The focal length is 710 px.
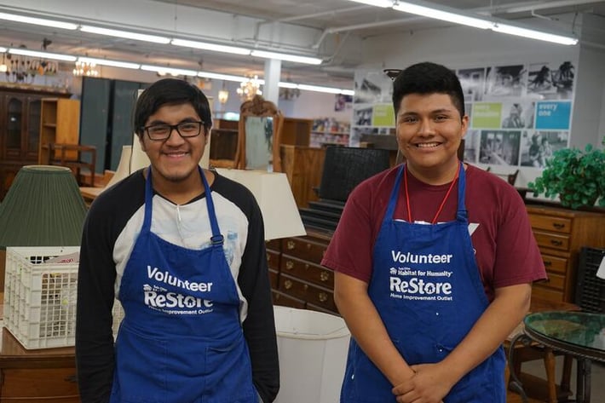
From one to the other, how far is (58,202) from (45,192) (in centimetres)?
6

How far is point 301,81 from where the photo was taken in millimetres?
22719

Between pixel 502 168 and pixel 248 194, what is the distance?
35.7 feet

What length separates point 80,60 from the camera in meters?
16.3

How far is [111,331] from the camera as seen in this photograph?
5.91ft

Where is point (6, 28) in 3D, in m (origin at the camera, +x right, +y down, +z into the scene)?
(-6.39, -3.73, 15.31)

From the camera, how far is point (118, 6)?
12594mm

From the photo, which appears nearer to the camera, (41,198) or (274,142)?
(41,198)

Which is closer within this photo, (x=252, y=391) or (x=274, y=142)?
(x=252, y=391)

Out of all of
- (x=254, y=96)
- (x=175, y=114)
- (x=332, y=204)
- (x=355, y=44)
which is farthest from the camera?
(x=355, y=44)

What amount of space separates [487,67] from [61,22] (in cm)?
719

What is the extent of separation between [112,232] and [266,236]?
1290mm

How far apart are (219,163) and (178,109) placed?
6.27m

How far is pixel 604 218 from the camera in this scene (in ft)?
21.1

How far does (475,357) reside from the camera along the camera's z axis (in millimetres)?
1748

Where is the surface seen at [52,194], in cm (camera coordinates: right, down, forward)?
(-92, -3, 261)

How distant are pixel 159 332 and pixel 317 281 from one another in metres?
3.49

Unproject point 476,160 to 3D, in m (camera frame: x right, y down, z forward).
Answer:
(3.09, -0.72, 12.57)

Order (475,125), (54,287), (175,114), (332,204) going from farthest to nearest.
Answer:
(475,125), (332,204), (54,287), (175,114)

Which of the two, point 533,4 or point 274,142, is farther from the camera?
point 533,4

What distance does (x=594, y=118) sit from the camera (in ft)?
37.3

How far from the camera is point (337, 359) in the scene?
2.64m

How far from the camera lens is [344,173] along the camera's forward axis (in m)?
5.71
